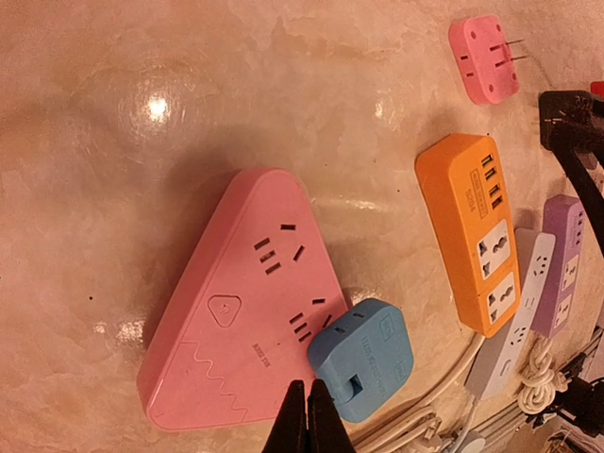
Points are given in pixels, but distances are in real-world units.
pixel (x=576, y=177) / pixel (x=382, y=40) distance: 14 cm
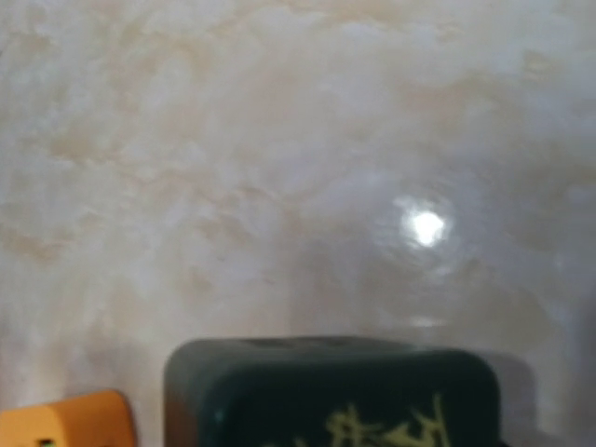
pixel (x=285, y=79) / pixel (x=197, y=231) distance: 6 cm
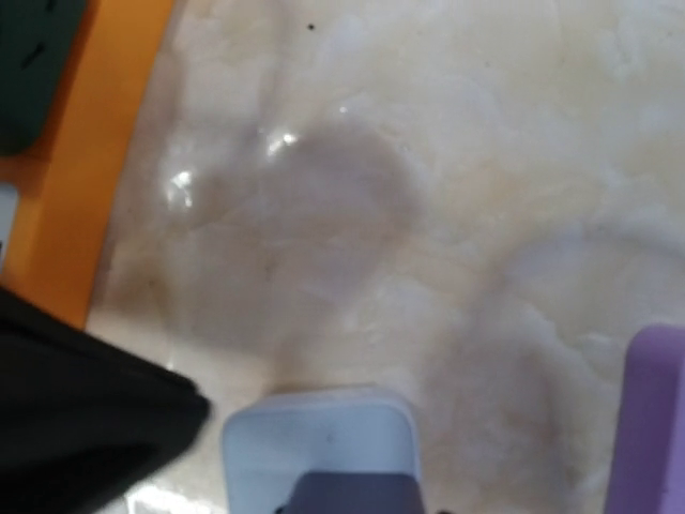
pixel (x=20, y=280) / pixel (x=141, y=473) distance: 6 cm
